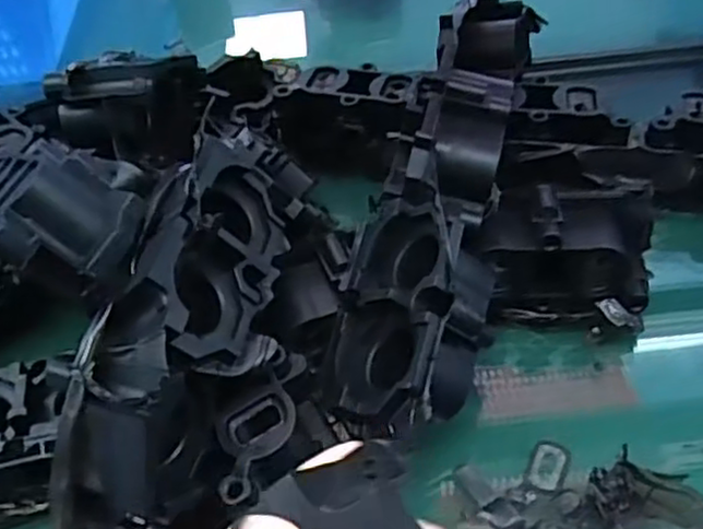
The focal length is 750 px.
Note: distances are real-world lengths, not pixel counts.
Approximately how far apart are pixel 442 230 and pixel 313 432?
0.337 feet

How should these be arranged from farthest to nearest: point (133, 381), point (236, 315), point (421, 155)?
point (421, 155)
point (236, 315)
point (133, 381)

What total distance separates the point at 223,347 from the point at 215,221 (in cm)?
4.8

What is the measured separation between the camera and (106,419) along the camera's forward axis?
0.26 m

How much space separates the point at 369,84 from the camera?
45.3 cm

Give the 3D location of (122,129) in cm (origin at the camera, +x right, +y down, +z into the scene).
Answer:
(-10.9, -6.4, 35.7)

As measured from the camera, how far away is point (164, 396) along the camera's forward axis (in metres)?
0.26

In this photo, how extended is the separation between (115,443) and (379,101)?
257 millimetres

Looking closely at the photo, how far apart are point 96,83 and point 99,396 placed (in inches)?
6.64

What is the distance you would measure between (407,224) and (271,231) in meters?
0.06

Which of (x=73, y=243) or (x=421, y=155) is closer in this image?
(x=73, y=243)

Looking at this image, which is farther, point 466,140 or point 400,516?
point 466,140

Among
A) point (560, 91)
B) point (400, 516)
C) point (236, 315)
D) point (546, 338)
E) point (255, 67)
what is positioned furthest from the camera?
point (255, 67)

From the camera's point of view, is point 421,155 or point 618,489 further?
point 421,155

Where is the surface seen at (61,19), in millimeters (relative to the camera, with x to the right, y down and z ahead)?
(-220, -186, 570)

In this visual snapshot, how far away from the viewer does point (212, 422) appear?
0.30 metres

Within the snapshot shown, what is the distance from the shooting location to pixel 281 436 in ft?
0.96

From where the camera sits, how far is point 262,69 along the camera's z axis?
0.49m

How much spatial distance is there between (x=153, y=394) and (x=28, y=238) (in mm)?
70

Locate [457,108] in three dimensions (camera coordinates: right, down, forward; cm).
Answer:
(5.1, -7.4, 35.9)

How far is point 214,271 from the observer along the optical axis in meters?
0.30

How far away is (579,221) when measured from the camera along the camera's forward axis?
363 millimetres

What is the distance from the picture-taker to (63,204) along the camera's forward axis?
0.28 meters
